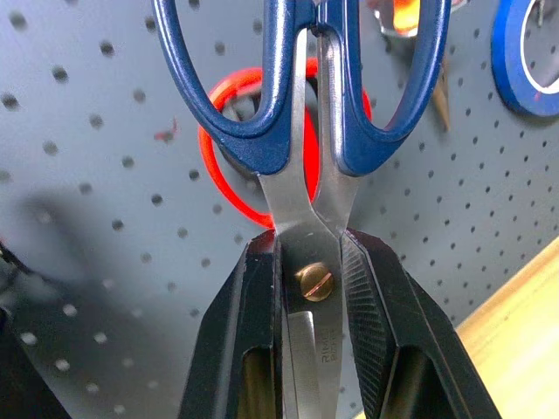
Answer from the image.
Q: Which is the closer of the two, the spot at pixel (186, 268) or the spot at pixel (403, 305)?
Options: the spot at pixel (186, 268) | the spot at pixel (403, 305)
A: the spot at pixel (403, 305)
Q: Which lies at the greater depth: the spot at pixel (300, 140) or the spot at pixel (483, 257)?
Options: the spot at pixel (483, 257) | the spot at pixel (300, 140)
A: the spot at pixel (483, 257)
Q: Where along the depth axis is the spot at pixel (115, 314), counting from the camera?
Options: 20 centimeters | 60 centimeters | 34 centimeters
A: 20 centimeters
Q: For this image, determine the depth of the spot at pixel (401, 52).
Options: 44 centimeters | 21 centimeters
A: 21 centimeters
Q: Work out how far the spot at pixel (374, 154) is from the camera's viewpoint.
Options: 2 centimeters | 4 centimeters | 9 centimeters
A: 9 centimeters
